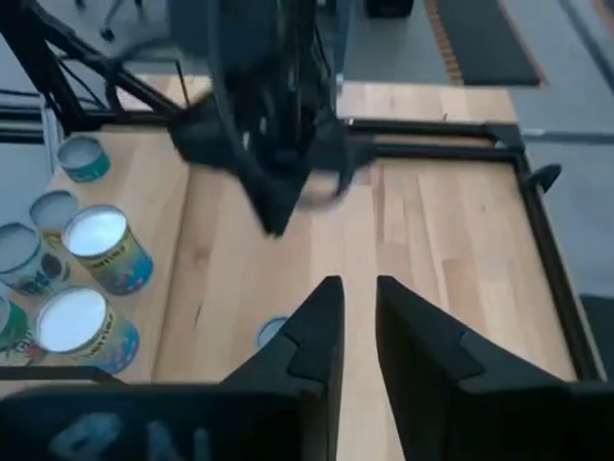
Depth estimate for the spot at [3, 190], please.
A: 682 mm B: 1712 mm C: 430 mm D: 1080 mm
B
Depth estimate for the spot at [192, 181], please.
A: 669 mm B: 376 mm
A
Depth estimate for the spot at [122, 359], please.
A: 995 mm B: 4742 mm C: 2173 mm D: 456 mm
D
Depth estimate for the spot at [548, 333], please.
A: 837 mm B: 536 mm
B
Depth estimate for the spot at [122, 305], please.
A: 509 mm B: 260 mm
A
Depth estimate for the spot at [582, 243], please.
A: 1621 mm B: 1023 mm C: 2567 mm D: 646 mm
A
